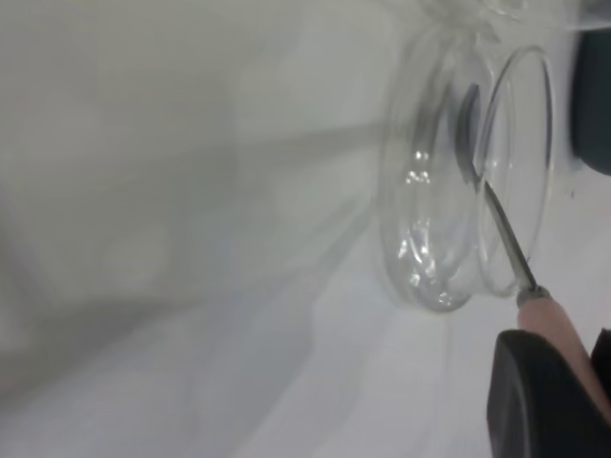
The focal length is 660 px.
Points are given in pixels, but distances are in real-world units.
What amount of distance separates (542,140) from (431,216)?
0.124m

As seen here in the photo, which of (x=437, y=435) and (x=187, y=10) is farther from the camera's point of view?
(x=437, y=435)

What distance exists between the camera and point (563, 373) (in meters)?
0.104

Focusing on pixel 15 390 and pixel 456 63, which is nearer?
pixel 15 390

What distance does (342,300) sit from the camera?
17.7 cm

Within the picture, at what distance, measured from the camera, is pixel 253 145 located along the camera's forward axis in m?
0.135

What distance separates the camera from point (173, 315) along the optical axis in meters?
0.123

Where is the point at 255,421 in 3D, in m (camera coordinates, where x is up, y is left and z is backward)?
(-0.044, 0.011, -0.150)

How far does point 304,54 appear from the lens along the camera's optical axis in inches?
5.75

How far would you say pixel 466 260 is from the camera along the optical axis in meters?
0.250

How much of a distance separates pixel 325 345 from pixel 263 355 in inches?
1.09

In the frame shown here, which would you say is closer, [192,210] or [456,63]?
[192,210]

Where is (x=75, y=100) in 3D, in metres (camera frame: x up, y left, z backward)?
(0.019, 0.034, -0.099)

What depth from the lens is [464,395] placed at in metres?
0.276

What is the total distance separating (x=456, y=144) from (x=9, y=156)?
163 mm

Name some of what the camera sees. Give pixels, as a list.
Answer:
- spoon (510,246)
- clear lid (434,190)

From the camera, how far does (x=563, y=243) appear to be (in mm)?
380

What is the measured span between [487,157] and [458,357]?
0.080m
